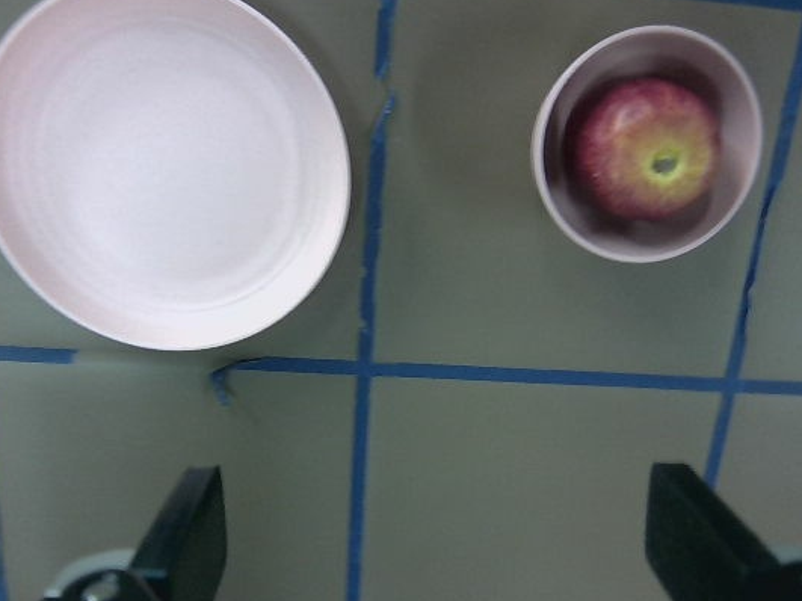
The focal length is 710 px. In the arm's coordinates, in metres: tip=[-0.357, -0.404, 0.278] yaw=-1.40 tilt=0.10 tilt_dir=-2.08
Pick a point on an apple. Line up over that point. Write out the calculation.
Apple: pixel (647, 139)
Going straight down, the gripper lands at: (376, 257)
Offset right in the image ≈ 0.134 m
Offset up in the image ≈ 0.068 m
Image right, in the arm's axes = (cos(yaw), sin(yaw)) = (cos(-1.40), sin(-1.40)) = (0.170, -0.985)
Image up, in the arm's axes = (-sin(yaw), cos(yaw)) = (0.985, 0.170)
Move = offset right × image right + offset up × image up = 0.134 × (0.170, -0.985) + 0.068 × (0.985, 0.170) = (0.090, -0.120) m
Goal = tip + move = (-0.357, -0.404) + (0.090, -0.120) = (-0.267, -0.524) m
Length of the move = √(0.090² + (-0.120)²) = 0.150 m
Lined up to begin with (within 0.02 m)? 0.150 ≥ 0.02, so no
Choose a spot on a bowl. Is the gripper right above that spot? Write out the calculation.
Bowl: pixel (683, 56)
Going straight down, the gripper lands at: (376, 257)
Offset right in the image ≈ 0.160 m
Offset up in the image ≈ 0.109 m
Image right, in the arm's axes = (cos(yaw), sin(yaw)) = (cos(-1.40), sin(-1.40)) = (0.170, -0.985)
Image up, in the arm's axes = (-sin(yaw), cos(yaw)) = (0.985, 0.170)
Move = offset right × image right + offset up × image up = 0.160 × (0.170, -0.985) + 0.109 × (0.985, 0.170) = (0.135, -0.139) m
Goal = tip + move = (-0.357, -0.404) + (0.135, -0.139) = (-0.222, -0.543) m
Length of the move = √(0.135² + (-0.139)²) = 0.194 m
Lined up (within 0.02 m)? 0.194 ≥ 0.02, so no
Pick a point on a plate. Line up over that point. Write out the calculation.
Plate: pixel (160, 162)
Going straight down, the gripper lands at: (376, 257)
Offset right in the image ≈ -0.120 m
Offset up in the image ≈ 0.060 m
Image right, in the arm's axes = (cos(yaw), sin(yaw)) = (cos(-1.40), sin(-1.40)) = (0.170, -0.985)
Image up, in the arm's axes = (-sin(yaw), cos(yaw)) = (0.985, 0.170)
Move = offset right × image right + offset up × image up = -0.120 × (0.170, -0.985) + 0.060 × (0.985, 0.170) = (0.039, 0.128) m
Goal = tip + move = (-0.357, -0.404) + (0.039, 0.128) = (-0.318, -0.276) m
Length of the move = √(0.039² + 0.128²) = 0.134 m
Lined up to begin with (within 0.02 m)? 0.134 ≥ 0.02, so no
